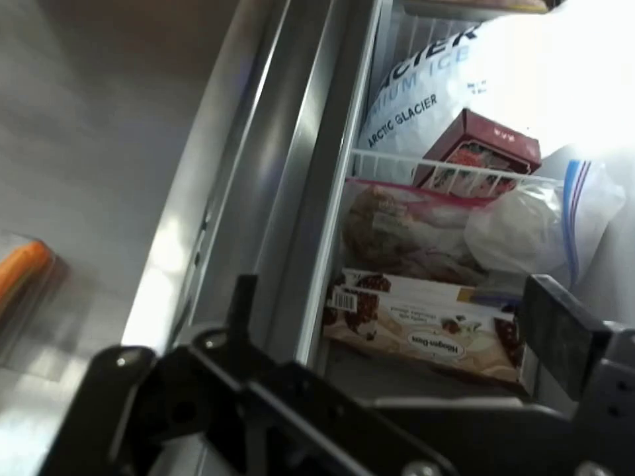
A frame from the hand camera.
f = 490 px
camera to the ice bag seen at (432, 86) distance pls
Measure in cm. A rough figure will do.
69cm
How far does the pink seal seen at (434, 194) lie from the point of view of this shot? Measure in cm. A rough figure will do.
67cm
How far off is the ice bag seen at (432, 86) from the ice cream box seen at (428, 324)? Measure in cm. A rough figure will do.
33cm
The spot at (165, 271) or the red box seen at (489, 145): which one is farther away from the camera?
the red box seen at (489, 145)
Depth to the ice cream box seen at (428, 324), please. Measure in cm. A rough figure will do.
65cm
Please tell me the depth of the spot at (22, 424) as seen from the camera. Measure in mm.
263mm
